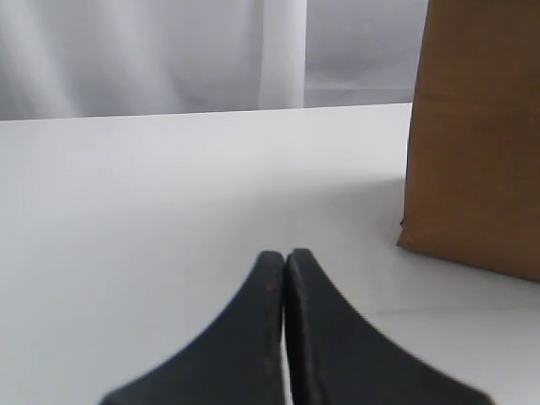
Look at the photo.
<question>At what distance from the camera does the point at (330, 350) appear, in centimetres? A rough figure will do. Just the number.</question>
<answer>7</answer>
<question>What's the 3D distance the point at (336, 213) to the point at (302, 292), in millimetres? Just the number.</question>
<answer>356</answer>
